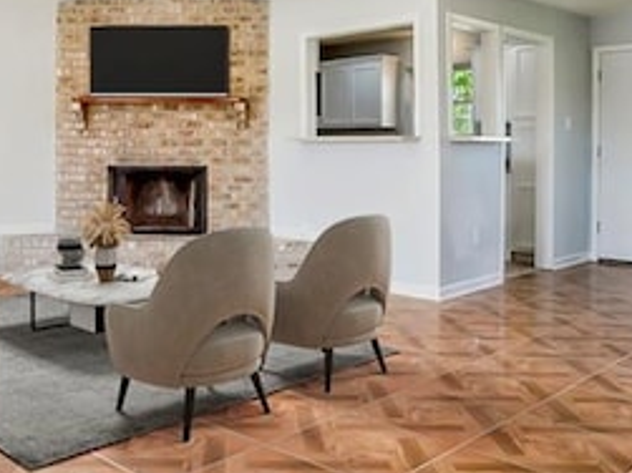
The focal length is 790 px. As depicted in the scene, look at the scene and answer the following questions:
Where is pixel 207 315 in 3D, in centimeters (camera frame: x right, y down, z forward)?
(-43, 30, 303)

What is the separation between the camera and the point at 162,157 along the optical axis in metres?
6.77

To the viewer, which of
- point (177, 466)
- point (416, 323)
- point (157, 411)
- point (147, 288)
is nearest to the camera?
point (177, 466)

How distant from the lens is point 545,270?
755 cm

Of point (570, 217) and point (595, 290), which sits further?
point (570, 217)

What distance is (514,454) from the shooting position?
10.2 ft

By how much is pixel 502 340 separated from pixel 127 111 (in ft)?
12.2

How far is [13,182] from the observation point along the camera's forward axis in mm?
6544

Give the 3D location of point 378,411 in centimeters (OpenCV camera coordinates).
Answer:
(25, 74, 353)

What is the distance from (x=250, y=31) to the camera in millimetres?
6755

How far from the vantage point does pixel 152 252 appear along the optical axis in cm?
675

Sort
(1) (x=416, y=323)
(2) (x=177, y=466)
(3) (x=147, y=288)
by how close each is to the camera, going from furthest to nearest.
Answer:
(1) (x=416, y=323) > (3) (x=147, y=288) > (2) (x=177, y=466)

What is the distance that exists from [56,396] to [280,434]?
3.47 feet

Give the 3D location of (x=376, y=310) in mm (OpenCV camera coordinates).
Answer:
(272, 347, 3915)

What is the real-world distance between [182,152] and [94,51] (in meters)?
1.18

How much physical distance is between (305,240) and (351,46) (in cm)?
193

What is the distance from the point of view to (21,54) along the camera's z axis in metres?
6.46

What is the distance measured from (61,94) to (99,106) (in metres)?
0.38

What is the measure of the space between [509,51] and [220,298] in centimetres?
597

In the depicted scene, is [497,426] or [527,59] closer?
[497,426]

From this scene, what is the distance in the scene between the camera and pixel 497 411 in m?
3.59

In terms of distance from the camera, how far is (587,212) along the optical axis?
8.16 meters

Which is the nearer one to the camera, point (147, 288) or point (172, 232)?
point (147, 288)
